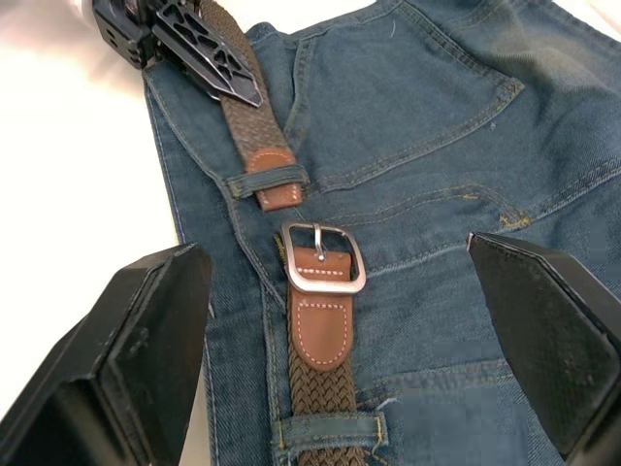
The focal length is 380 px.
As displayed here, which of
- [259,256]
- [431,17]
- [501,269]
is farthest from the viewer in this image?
[431,17]

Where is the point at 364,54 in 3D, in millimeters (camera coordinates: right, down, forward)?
(45, -146, 317)

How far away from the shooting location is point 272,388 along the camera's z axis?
0.542ft

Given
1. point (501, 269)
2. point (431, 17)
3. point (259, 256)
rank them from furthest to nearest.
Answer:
point (431, 17)
point (259, 256)
point (501, 269)

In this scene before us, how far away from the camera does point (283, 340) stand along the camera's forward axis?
17.7cm

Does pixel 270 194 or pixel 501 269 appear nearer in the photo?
pixel 501 269

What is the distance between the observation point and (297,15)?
1.120ft

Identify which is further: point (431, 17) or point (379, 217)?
point (431, 17)

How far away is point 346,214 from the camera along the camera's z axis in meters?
0.231

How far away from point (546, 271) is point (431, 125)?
23.1cm

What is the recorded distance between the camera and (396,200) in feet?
0.787

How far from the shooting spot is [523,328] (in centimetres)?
7.7

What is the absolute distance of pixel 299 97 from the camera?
0.282 meters

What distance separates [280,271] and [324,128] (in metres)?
0.121

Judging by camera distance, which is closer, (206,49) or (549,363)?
(549,363)

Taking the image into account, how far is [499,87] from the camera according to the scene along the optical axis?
29.5 centimetres

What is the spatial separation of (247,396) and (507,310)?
12.9cm

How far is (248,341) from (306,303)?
0.110ft

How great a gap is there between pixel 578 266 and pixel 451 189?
18.5 centimetres

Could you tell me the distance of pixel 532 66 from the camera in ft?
0.950

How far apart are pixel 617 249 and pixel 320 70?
23.6 centimetres

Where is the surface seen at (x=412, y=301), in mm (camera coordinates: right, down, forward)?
(56, 39, 207)

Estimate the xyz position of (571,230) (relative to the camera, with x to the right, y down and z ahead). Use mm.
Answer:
(163, 1, 234)
